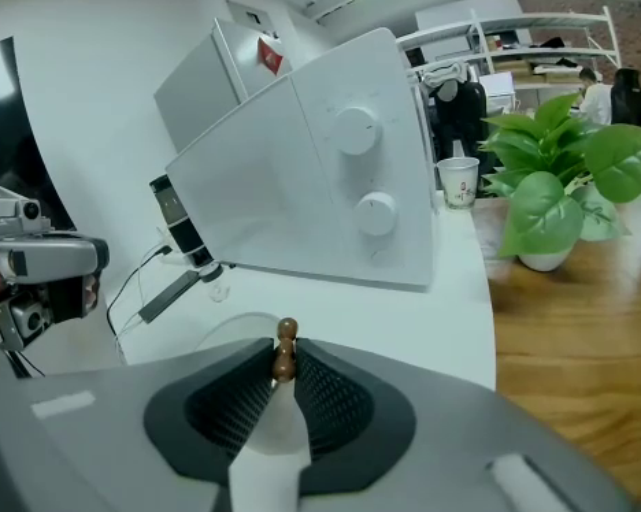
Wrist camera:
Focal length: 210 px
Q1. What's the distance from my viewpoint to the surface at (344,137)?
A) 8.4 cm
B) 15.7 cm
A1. B

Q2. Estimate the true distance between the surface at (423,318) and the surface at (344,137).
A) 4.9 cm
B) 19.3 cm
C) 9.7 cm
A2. B

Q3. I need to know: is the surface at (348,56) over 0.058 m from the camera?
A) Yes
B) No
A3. A

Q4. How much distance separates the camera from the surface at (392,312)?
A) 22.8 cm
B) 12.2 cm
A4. A

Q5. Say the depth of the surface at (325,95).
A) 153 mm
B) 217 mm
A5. A

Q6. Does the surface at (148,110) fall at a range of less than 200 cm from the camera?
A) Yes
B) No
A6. A

